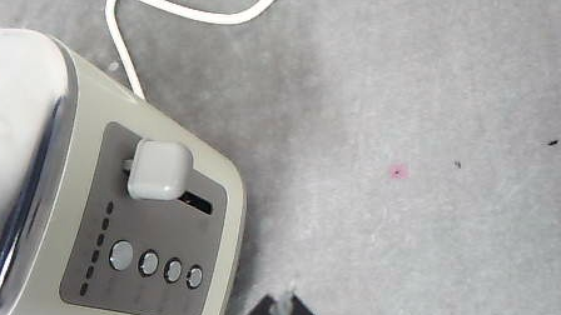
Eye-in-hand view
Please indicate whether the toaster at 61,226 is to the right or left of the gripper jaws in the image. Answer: left
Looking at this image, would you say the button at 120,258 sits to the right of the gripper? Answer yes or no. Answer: no
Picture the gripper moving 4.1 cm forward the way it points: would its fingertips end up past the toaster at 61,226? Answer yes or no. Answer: no
